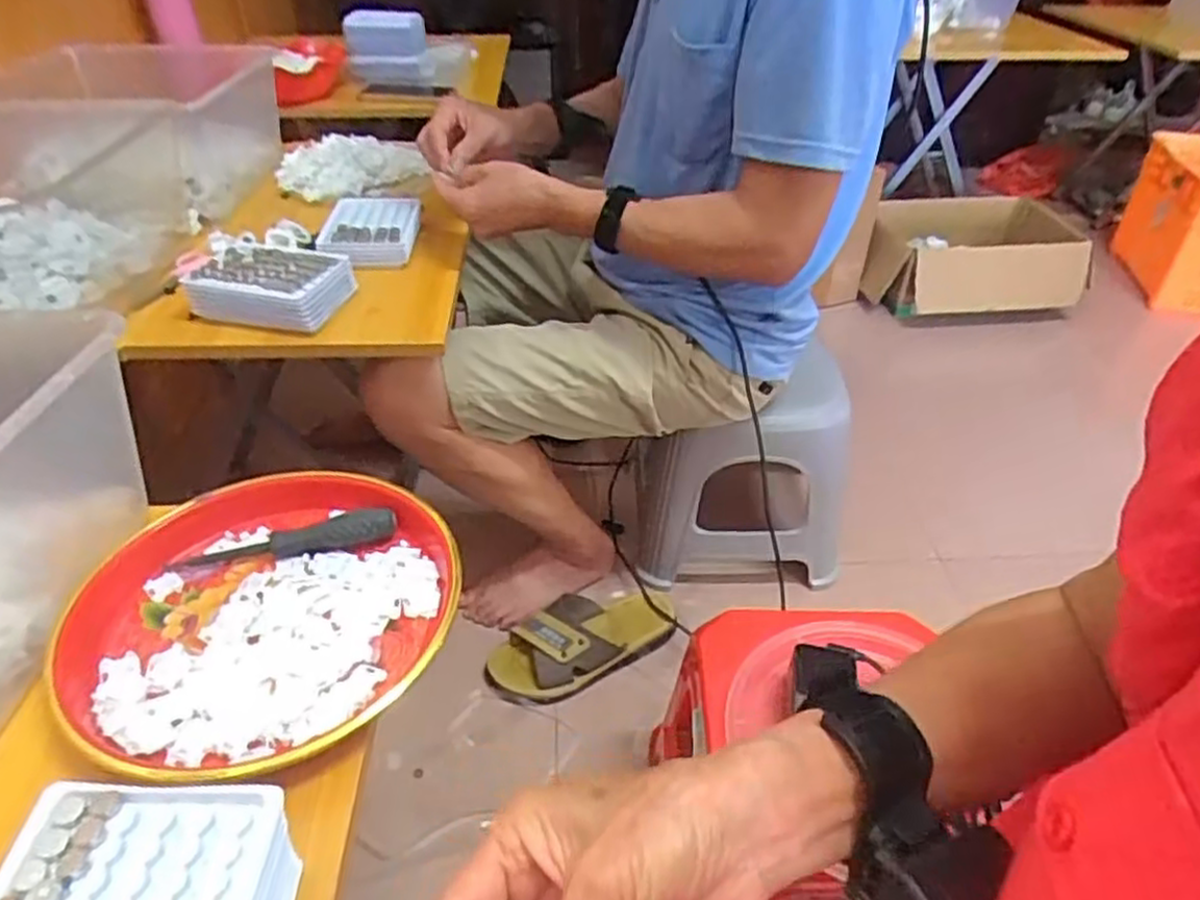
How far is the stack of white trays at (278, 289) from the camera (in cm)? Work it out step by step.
Edges: (180, 278), (351, 296)
Actual size ~ 17.0 cm
Size in pixels = sqrt((351 - 180)**2 + (296 - 278)**2) = 172 px
Focal length ~ 760 px
Distance = focal length * actual size / size in pixels = 760 * 17.0 / 172 = 75.1 cm
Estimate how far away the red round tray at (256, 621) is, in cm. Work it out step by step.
Edges: (62, 725), (451, 530)
Actual size ~ 26.4 cm
Size in pixels = sqrt((451 - 62)**2 + (725 - 530)**2) = 435 px
Distance = focal length * actual size / size in pixels = 760 * 26.4 / 435 = 46.1 cm
